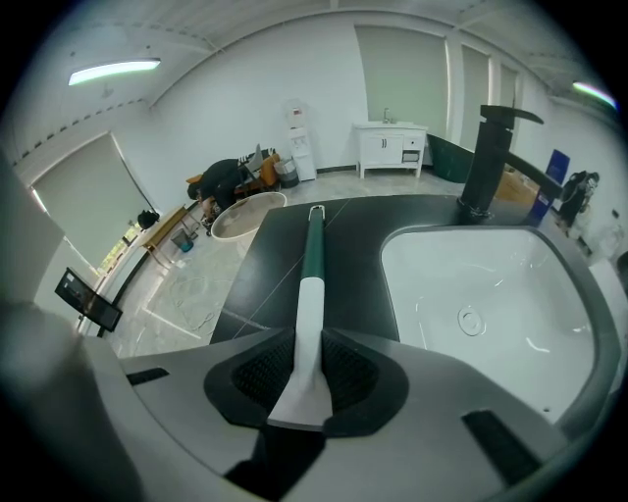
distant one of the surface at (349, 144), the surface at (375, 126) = the surface at (349, 144)
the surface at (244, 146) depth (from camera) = 2.1 metres
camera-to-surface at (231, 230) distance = 1.1 metres
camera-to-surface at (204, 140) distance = 2.0 metres
